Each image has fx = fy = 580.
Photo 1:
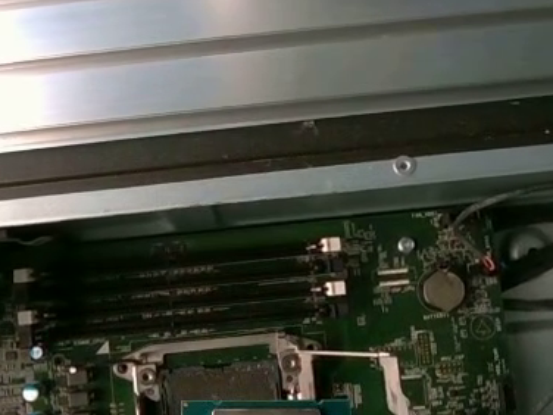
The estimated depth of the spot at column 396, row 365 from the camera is 29 cm.
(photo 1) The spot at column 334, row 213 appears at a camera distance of 29 cm.
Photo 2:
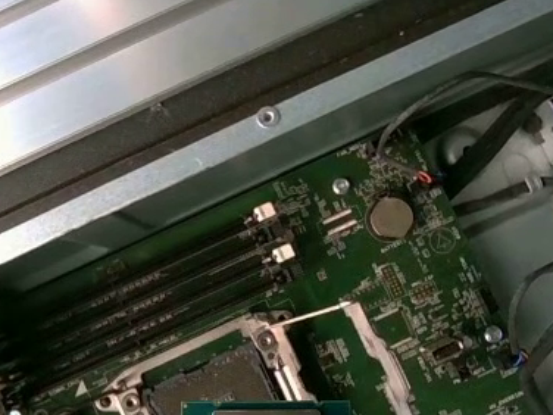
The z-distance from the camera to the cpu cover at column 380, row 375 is 28 cm.
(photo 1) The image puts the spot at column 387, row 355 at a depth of 29 cm.
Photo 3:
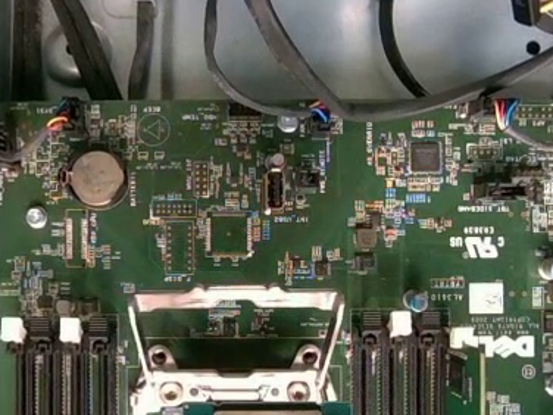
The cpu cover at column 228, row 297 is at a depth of 21 cm.
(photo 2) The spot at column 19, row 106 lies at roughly 29 cm from the camera.
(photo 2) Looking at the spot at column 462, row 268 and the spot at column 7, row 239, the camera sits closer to the spot at column 7, row 239.
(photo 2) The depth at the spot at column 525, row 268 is 30 cm.
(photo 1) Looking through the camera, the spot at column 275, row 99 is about 31 cm away.
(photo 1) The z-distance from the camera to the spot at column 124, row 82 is 31 cm.
